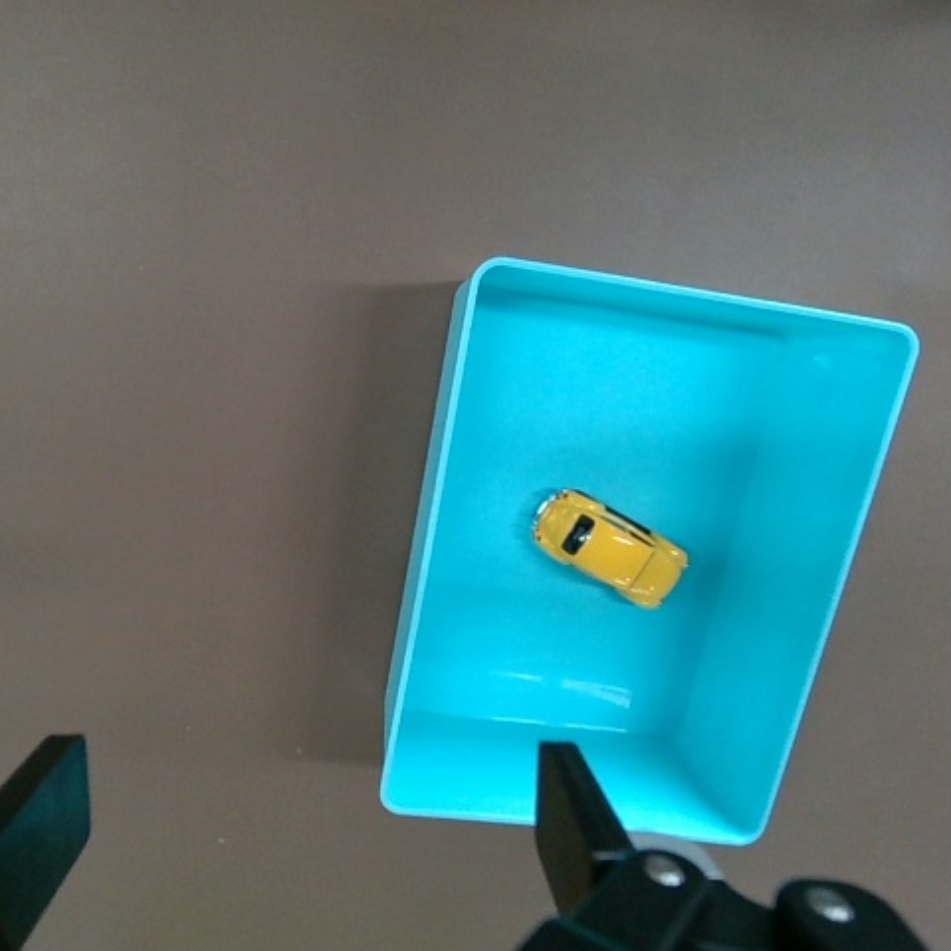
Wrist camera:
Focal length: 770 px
Moving straight along its axis, the tool tip reaches the level of the bin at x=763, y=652 after 0.295 m.
To bring the tool in line with the bin, nudge it right.
In the gripper's forward direction, the gap from the tips to the car measures 0.319 m.
